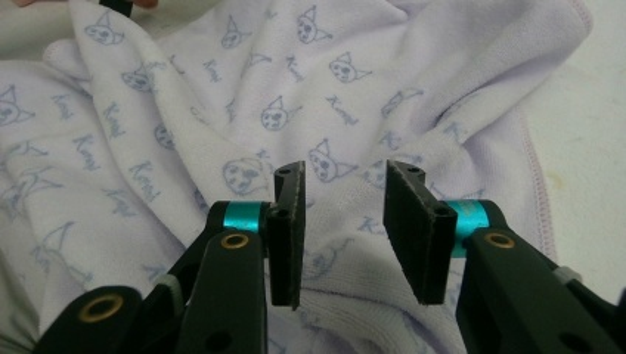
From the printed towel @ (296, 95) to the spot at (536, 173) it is 5 in.
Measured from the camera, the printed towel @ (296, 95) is 7 in away.
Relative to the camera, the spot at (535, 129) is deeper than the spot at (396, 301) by 3 in.
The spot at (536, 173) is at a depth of 6 in.
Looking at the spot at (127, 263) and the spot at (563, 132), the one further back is the spot at (563, 132).
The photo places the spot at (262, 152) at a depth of 7 in.
